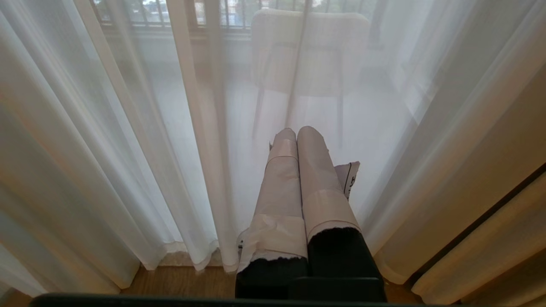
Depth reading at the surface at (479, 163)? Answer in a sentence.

It's about 63.1 cm away.

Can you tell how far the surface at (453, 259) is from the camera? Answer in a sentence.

The depth is 78.1 cm.

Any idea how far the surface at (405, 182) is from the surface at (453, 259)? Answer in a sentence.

My estimate is 28.6 cm.

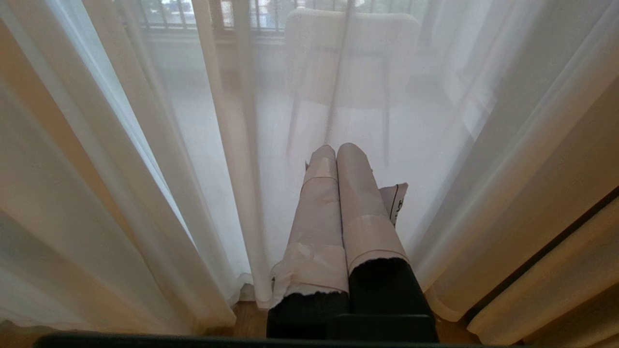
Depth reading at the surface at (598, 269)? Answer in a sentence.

It's about 67.7 cm away.

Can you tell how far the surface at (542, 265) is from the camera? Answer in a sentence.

The depth is 71.2 cm.

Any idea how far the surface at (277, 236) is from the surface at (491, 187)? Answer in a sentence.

My estimate is 49.3 cm.

